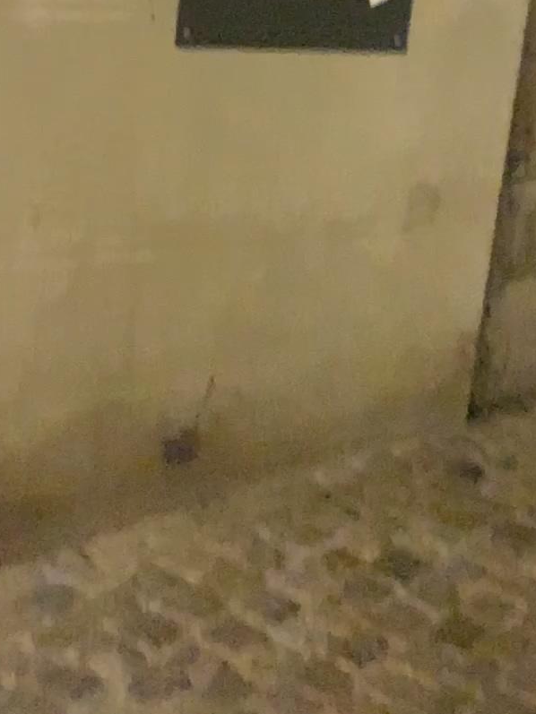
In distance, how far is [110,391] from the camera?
277 cm

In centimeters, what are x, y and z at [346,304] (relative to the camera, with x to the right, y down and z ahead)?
(17, -11, 303)

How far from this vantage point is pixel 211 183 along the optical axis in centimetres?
274

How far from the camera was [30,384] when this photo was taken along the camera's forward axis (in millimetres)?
2659

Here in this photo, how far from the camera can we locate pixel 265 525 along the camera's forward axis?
114 inches

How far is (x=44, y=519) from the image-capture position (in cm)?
279

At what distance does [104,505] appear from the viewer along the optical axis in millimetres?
2860

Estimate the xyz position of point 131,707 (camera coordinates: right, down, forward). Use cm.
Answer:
(-21, 54, 231)

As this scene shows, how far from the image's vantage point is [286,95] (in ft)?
9.06

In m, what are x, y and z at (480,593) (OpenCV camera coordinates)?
(0.39, 0.43, 2.70)

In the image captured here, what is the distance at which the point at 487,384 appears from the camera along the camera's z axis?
11.3 feet

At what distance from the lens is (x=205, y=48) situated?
2.62 metres
